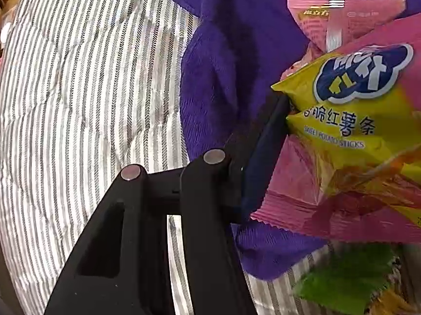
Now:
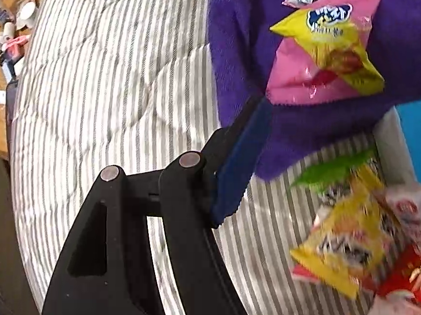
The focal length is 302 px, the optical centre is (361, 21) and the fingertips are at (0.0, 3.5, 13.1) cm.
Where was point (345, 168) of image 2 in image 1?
[366, 294]
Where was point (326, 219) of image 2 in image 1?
out of view
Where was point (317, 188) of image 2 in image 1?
[332, 306]
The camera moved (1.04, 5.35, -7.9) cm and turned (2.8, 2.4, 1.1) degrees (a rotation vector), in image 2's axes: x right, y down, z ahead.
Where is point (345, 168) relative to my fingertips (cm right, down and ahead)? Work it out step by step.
In image 1: (366, 294)
Lens distortion: too large to triangulate
Depth by eye ≈ 17.9 cm
Right of the camera ≈ -1.0 cm
Down from the camera ≈ 9.5 cm
From the fingertips = (right, down, depth) − fingertips = (-1.0, 9.5, 17.9) − (0.0, 3.5, 13.1) = (-1.0, 6.0, 4.8) cm
Would closing now pinch that exact spot? no
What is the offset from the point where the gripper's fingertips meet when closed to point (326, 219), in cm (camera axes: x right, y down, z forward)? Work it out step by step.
In image 1: out of view, so can't triangulate
Depth by eye ≈ 17.2 cm
Right of the camera ≈ -2.4 cm
Down from the camera ≈ 13.5 cm
From the fingertips = (right, down, depth) − fingertips = (-2.4, 13.5, 17.2) − (0.0, 3.5, 13.1) = (-2.4, 10.0, 4.1) cm
Would closing now pinch that exact spot? no
